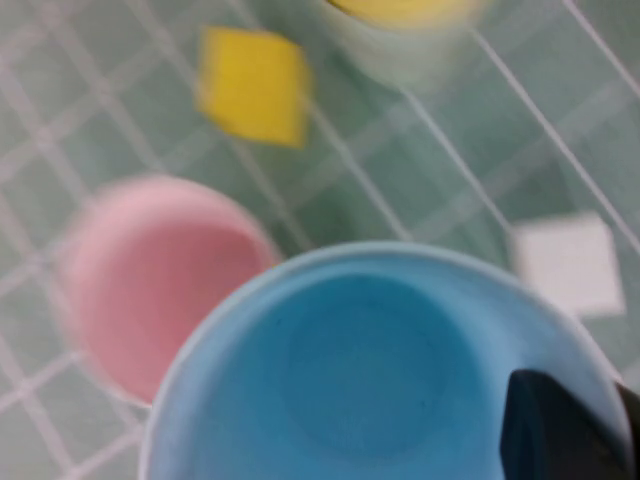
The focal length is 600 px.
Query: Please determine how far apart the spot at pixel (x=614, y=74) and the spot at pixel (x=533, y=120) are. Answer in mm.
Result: ~42 millimeters
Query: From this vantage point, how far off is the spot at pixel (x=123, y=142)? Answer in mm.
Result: Its depth is about 317 millimeters.
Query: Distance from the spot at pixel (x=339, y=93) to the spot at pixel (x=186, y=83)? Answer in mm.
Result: About 80 millimeters.
